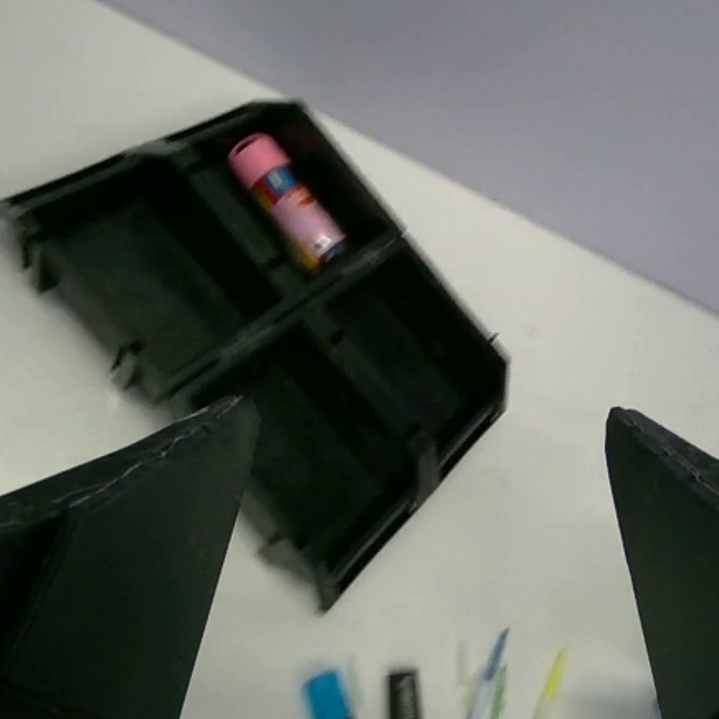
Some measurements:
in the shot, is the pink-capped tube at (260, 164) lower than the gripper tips no
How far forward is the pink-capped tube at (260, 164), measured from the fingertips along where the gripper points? 37.3 cm
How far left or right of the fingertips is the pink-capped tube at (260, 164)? 15.6 cm left
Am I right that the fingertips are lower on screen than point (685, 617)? no
